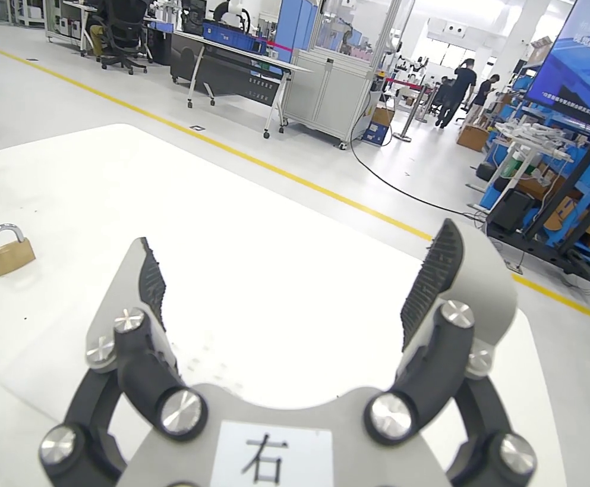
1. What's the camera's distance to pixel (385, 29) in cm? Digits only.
260
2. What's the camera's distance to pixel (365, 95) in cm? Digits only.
301
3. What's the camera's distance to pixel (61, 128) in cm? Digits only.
205
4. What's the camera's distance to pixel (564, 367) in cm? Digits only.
145
